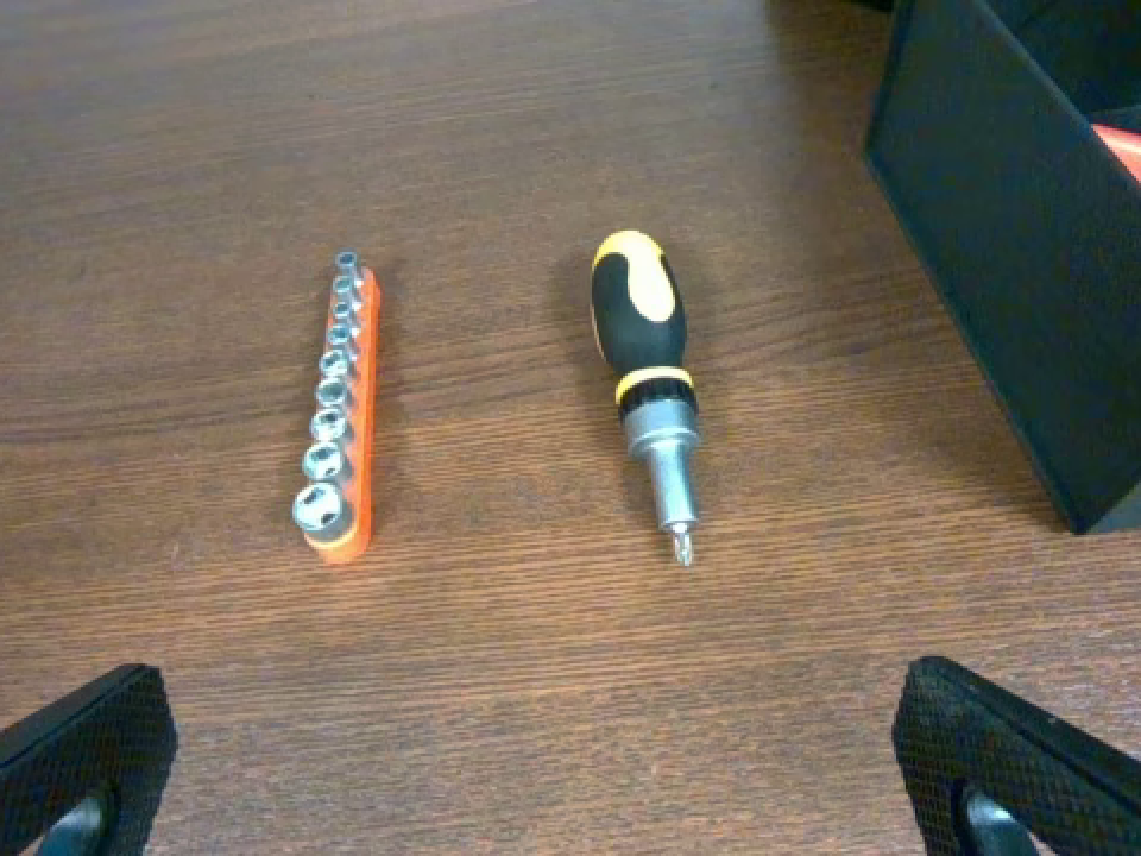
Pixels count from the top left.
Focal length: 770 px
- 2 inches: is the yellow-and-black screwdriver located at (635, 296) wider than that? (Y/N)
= N
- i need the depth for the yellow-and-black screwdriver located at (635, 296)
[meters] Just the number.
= 0.248
